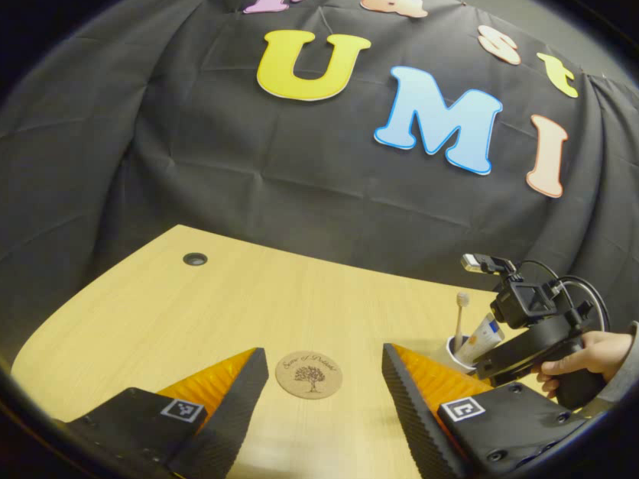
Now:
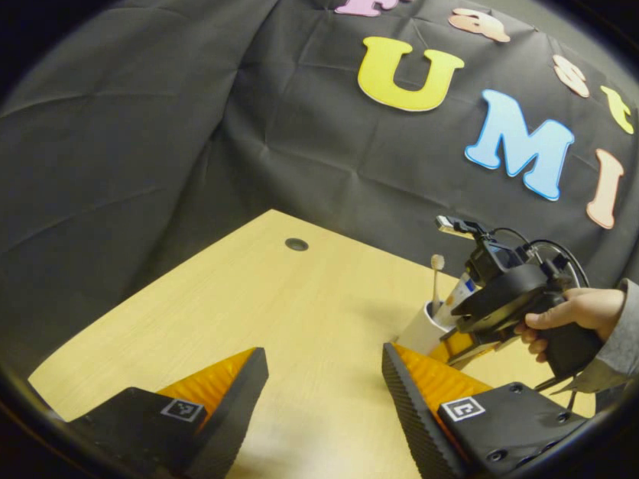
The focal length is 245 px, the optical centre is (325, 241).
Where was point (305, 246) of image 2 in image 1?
[204, 260]
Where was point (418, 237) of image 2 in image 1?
[331, 233]
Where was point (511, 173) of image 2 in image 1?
[430, 150]
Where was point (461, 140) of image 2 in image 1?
[369, 124]
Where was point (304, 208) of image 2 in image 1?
[210, 218]
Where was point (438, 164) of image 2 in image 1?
[345, 153]
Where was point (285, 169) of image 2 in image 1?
[190, 180]
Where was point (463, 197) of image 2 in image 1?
[378, 184]
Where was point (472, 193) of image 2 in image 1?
[388, 178]
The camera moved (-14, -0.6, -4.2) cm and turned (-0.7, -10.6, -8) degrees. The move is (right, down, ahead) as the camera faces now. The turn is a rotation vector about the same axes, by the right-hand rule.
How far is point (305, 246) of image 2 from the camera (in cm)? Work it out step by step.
Match in image 1: (204, 260)
Lens distortion: too large to triangulate
Estimated depth ≈ 62.8 cm
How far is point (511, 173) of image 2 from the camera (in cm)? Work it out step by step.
Match in image 1: (430, 150)
Lens distortion: too large to triangulate
Estimated depth ≈ 63.0 cm
